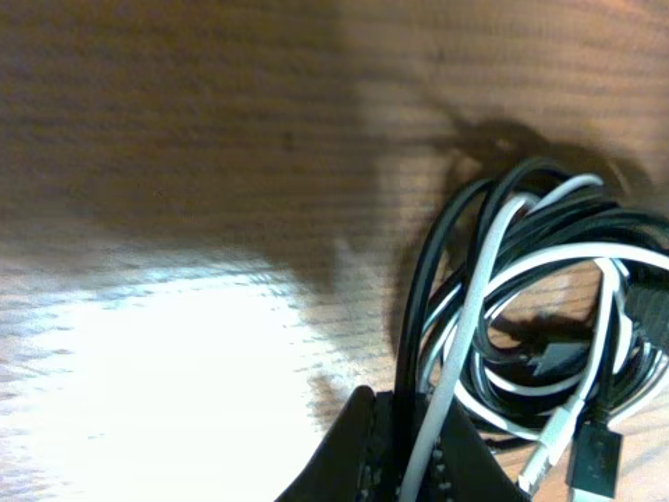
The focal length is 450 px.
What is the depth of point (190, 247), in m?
0.097
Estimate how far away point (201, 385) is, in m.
0.112
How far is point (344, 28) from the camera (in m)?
0.092
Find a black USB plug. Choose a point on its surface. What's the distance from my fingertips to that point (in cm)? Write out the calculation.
Where the fingertips would meet: at (398, 411), depth ≈ 9.5 cm
Black USB plug: at (593, 469), depth ≈ 15.5 cm
Ahead = object depth − fingertip depth = 15.5 − 9.5 = 6.0 cm
Right of the fingertips ≈ 6.6 cm
Down from the fingertips ≈ 4.1 cm
Total distance = √(ahead² + right² + down²) = √(6.0² + 6.6² + 4.1²) = 9.8 cm
